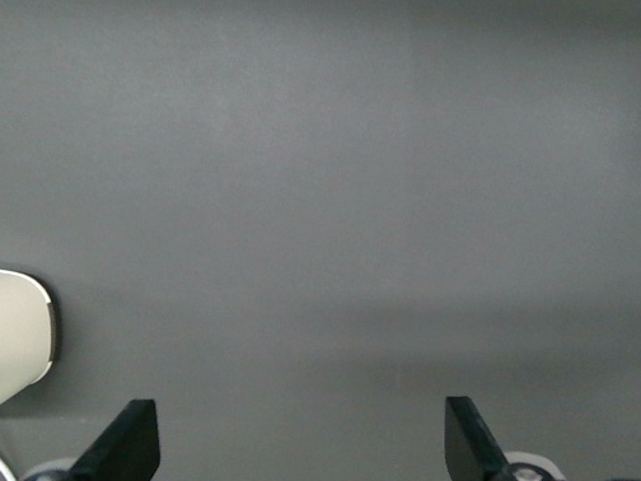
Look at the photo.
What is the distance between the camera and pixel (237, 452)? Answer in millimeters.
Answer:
Pixel (237, 452) sits about 602 mm away.
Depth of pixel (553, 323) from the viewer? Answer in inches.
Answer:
Maybe 22.9 in.
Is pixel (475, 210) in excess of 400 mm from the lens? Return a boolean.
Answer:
True
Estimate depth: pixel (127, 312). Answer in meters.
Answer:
0.581 m.
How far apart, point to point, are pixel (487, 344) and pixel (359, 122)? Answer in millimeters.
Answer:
Best guess: 303 mm.
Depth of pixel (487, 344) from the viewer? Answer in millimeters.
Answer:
That's 585 mm.
